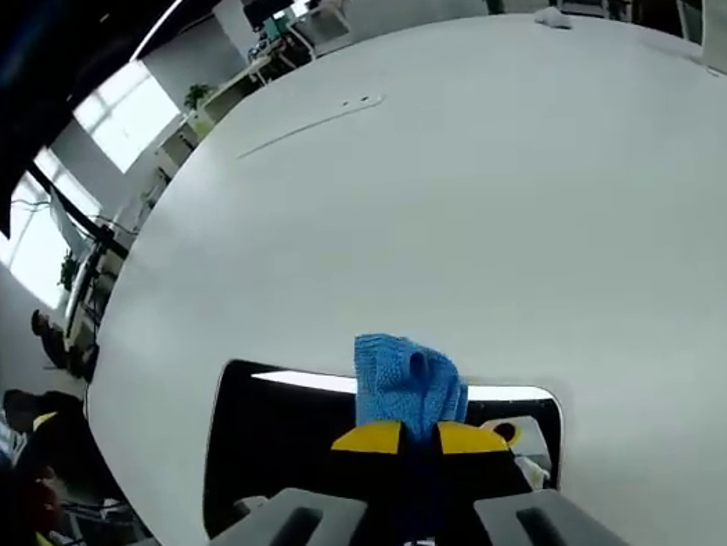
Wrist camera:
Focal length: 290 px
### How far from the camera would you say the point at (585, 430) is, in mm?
90 millimeters

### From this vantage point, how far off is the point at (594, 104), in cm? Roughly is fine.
19 centimeters

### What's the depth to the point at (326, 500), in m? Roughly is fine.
0.05 meters

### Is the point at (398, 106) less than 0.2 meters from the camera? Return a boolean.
False

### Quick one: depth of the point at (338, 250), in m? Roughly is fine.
0.22 meters

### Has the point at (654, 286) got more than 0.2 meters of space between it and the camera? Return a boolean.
False

